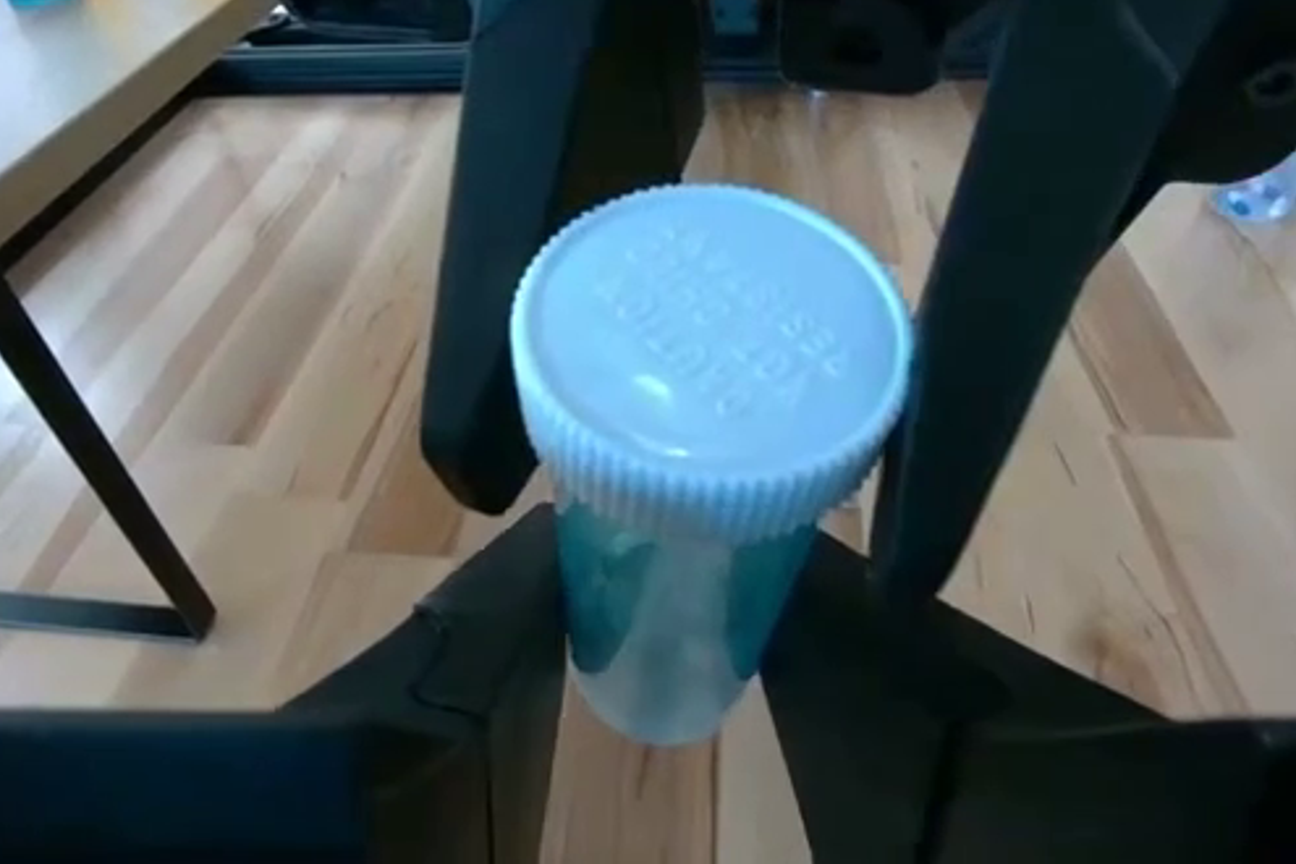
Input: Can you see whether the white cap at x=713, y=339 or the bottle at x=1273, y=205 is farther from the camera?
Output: bottle
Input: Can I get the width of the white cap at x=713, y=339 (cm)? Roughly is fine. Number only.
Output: 3
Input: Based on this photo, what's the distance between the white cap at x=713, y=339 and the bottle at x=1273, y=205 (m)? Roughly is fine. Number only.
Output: 0.45
